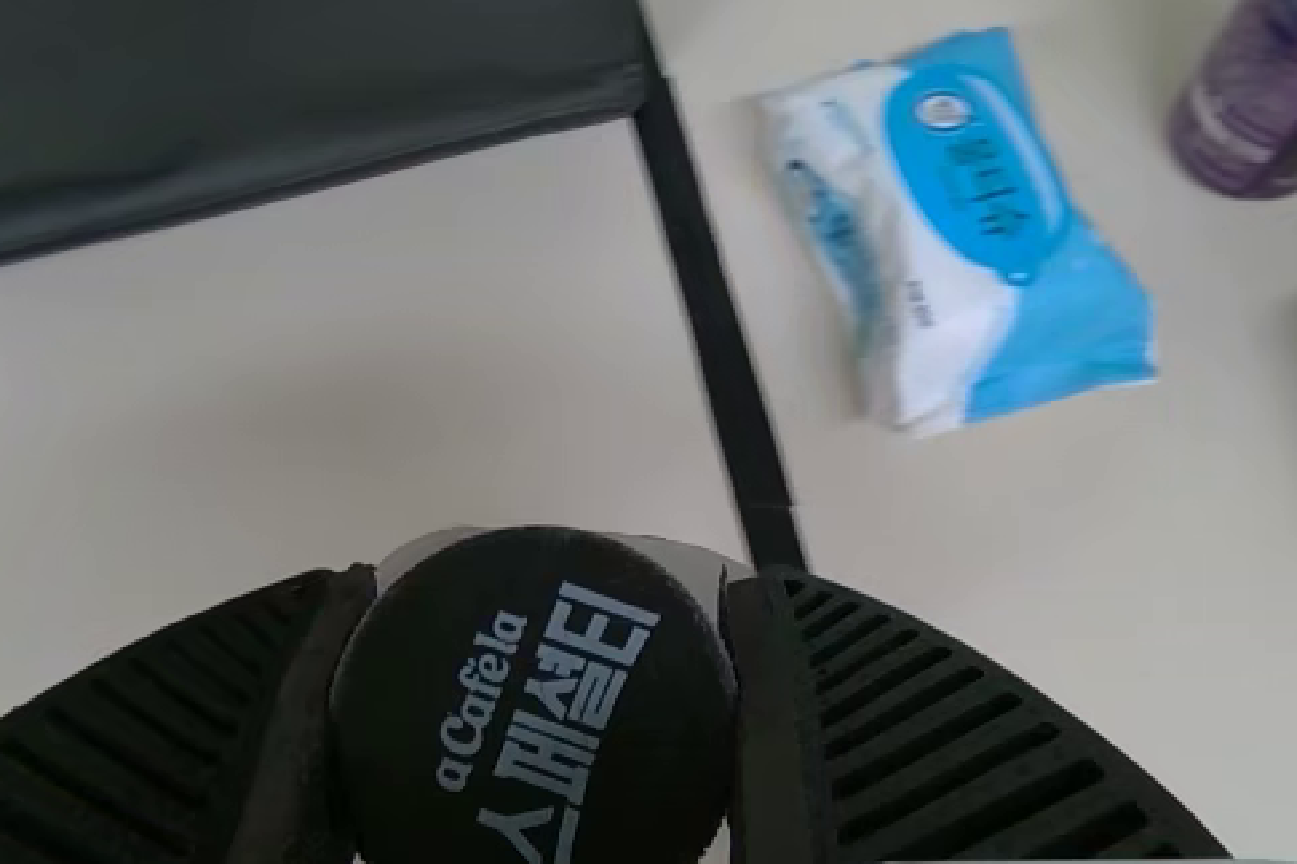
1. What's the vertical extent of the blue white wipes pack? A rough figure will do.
about 2 inches
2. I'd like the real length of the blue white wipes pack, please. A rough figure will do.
about 5 inches
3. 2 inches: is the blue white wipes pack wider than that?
yes
